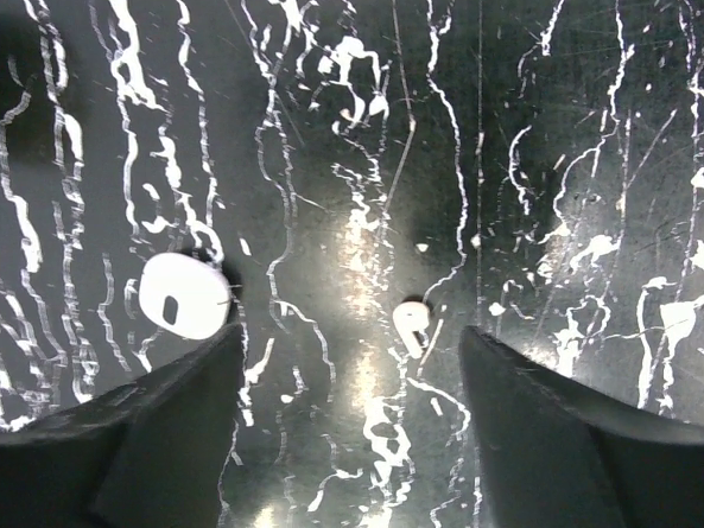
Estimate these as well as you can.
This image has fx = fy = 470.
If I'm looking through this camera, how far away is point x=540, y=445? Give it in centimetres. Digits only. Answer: 8.4
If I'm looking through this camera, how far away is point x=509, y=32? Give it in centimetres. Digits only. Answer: 20.8
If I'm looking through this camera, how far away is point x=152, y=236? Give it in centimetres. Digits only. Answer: 28.8
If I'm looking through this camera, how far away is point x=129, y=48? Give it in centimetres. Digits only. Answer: 26.6
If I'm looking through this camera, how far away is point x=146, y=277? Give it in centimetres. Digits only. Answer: 26.9
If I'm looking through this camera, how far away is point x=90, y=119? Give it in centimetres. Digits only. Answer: 28.4
